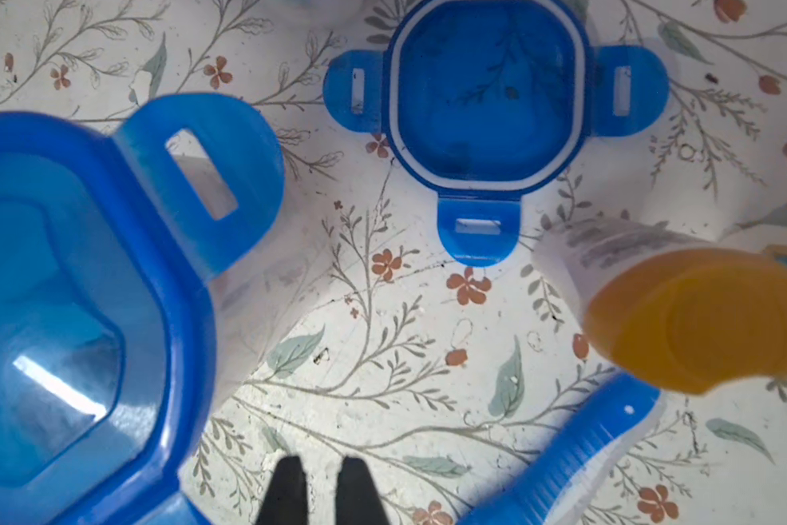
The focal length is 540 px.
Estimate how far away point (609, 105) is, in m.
0.21
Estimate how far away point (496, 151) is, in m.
0.22
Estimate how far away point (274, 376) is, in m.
0.25
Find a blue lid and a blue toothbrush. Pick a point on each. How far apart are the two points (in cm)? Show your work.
Blue lid: pixel (489, 87), depth: about 22.5 cm
Blue toothbrush: pixel (521, 523), depth: about 20.9 cm
Offset in the image plane: about 16.2 cm
Depth offset = 22.5 - 20.9 = 1.6 cm
Straight-line distance = sqrt(offset in the image plane^2 + depth offset^2) = sqrt(16.2^2 + 1.6^2) = 16.3 cm
